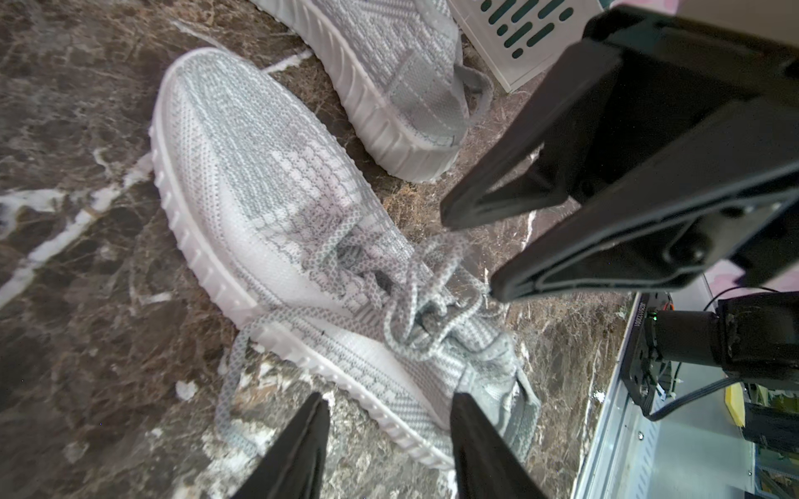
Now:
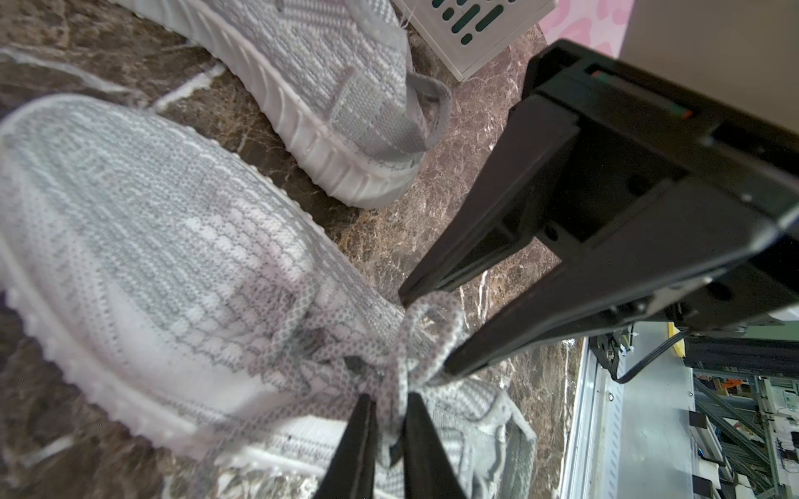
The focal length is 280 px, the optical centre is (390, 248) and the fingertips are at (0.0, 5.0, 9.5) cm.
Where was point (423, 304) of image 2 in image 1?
[434, 241]
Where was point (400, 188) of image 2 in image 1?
[439, 165]
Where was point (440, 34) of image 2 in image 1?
[493, 47]
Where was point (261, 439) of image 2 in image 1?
[301, 327]
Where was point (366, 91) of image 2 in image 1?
[420, 69]
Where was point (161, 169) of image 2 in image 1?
[262, 111]
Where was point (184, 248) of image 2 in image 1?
[269, 170]
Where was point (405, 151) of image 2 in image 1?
[447, 126]
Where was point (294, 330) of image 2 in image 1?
[339, 243]
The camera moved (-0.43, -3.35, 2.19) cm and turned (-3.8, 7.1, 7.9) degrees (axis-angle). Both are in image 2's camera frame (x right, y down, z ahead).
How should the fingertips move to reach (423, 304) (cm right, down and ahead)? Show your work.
Match in image 1: (434, 241)
Lens distortion: small
Without the rotation = (434, 241) rotated by (3.8, -7.1, -7.9) degrees = (397, 219)
Parallax in y = 219 - 304 = -85 px
Pixels from centre = 219 - 248 = -29 px
Depth = (focal length * move down - pixels from centre * move ahead) / parallax = (280 * (-3.35) - (-29) * 2.19) / (-85) = (-938 - (-63.51)) / (-85) = -874.49 / (-85) = 10.3 cm
Right of the camera ≈ 1.2 cm
Down from the camera ≈ 1.9 cm
From the fingertips = (right, down, depth) - fingertips = (1.2, 1.9, 10.3) - (0.0, 5.0, 9.5) = (1.2, -3.1, 0.8) cm
Between the fingers? no
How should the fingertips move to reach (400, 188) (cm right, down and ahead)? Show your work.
Match in image 1: (439, 165)
Lens distortion: small
Without the rotation = (439, 165) rotated by (3.8, -7.1, -7.9) degrees = (391, 142)
Parallax in y = 142 - 188 = -46 px
Pixels from centre = 142 - 248 = -106 px
Depth = (focal length * move down - pixels from centre * move ahead) / parallax = (280 * (-3.35) - (-106) * 2.19) / (-46) = (-938 - (-232.14)) / (-46) = -705.86 / (-46) = 15.3 cm
Right of the camera ≈ 0.6 cm
Down from the camera ≈ -3.0 cm
From the fingertips = (right, down, depth) - fingertips = (0.6, -3.0, 15.3) - (0.0, 5.0, 9.5) = (0.6, -8.0, 5.8) cm
Between the fingers? no
